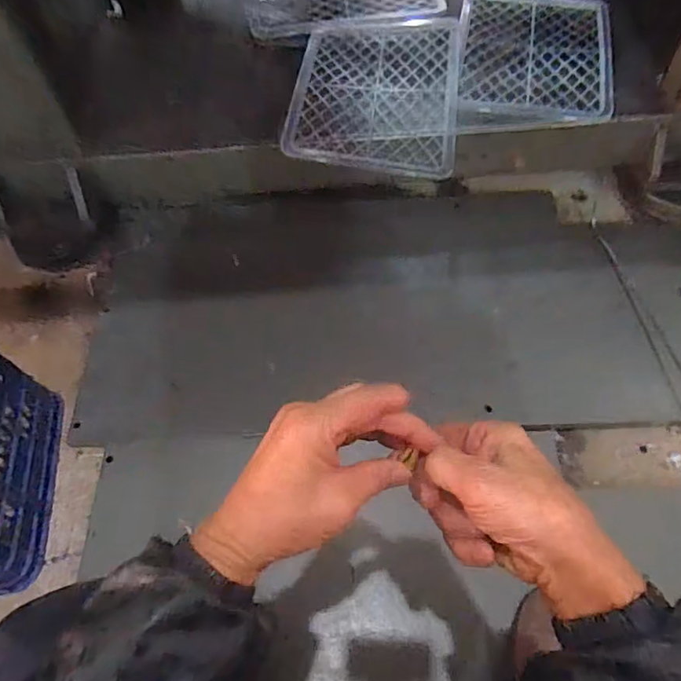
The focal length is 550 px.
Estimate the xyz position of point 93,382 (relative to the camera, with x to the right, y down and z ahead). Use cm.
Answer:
(-42.7, 7.4, 95.9)

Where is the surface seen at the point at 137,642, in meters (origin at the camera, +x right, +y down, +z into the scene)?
(-0.100, 0.149, 0.269)

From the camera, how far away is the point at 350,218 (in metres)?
1.07

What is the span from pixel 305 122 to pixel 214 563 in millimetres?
888

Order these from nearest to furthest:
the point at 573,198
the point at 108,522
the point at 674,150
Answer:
the point at 108,522 < the point at 674,150 < the point at 573,198

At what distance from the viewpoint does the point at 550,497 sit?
0.973 feet

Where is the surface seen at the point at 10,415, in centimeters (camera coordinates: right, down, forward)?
(-49.7, 11.3, 84.0)

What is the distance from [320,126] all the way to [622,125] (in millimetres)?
610

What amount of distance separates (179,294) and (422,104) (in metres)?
0.60

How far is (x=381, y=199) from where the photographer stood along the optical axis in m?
1.08

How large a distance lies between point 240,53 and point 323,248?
1.555 feet

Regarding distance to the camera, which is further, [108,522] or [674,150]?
[674,150]

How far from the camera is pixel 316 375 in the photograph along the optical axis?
0.97 meters

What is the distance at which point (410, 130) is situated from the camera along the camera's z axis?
101.4 centimetres

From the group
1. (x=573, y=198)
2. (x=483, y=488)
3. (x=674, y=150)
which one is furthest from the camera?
(x=573, y=198)

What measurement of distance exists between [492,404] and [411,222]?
409mm

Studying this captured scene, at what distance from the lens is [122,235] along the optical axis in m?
1.10

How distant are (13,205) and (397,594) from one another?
97.0 cm

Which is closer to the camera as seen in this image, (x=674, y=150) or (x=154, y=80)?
(x=674, y=150)

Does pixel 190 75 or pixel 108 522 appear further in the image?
pixel 190 75

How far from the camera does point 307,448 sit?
1.012 feet

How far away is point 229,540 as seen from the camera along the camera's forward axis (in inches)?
12.03

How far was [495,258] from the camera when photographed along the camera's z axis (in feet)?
3.55
